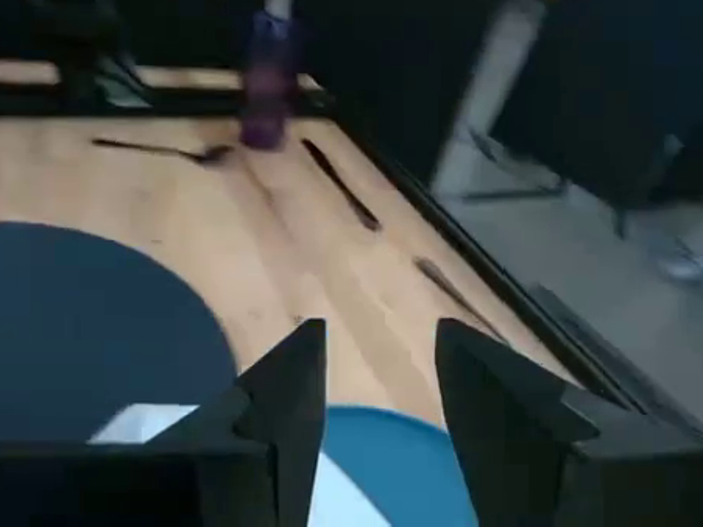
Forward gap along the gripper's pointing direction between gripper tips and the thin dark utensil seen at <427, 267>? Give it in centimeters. 41.2 cm
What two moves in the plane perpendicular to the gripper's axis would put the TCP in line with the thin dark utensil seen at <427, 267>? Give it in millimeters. right: 93 mm and down: 154 mm
